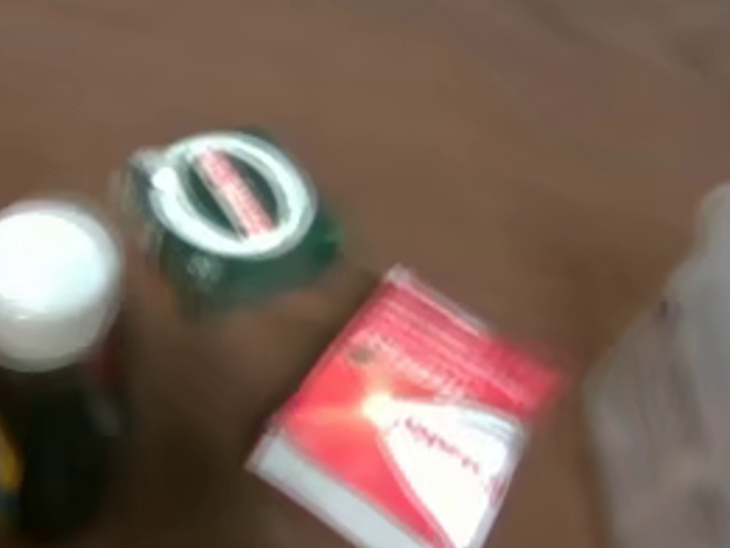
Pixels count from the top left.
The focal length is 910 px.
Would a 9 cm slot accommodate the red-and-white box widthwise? yes
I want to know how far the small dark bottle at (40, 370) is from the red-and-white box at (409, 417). 12.9 cm
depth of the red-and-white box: 28.1 cm
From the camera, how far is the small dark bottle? 19.3 cm
